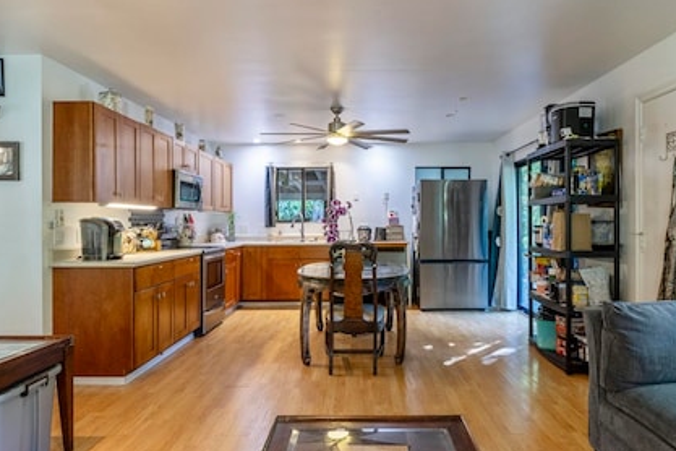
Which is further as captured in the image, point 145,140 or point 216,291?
point 216,291

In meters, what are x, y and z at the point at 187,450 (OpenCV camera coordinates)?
(-0.78, 1.17, 2.39)

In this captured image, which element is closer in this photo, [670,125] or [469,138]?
[670,125]

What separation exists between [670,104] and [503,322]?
3098 millimetres

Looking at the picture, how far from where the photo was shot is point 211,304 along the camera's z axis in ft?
16.7

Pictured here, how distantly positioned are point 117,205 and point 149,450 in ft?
7.32

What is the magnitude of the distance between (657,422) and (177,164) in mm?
4683

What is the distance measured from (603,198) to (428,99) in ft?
6.05

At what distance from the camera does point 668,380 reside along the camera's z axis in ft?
6.29

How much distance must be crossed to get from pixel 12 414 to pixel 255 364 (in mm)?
1997

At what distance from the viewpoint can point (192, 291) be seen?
181 inches

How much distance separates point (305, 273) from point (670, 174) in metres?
2.75

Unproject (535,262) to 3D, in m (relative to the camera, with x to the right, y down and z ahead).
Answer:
(1.91, 0.35, 4.37)

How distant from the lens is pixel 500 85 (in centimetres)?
402

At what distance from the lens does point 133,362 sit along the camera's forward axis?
3.42 meters

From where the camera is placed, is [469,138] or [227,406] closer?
[227,406]

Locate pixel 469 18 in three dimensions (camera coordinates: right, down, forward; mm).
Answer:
(781, -1219, 2726)

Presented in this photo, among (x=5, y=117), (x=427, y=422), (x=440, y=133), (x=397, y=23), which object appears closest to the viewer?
(x=427, y=422)

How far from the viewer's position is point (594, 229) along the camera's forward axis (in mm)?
3691

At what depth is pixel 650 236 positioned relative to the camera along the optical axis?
325cm

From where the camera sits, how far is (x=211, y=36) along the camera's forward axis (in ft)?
10.0

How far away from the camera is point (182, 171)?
16.5 ft

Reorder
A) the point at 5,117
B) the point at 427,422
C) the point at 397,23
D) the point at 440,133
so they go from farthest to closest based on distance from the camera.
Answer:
the point at 440,133
the point at 5,117
the point at 397,23
the point at 427,422
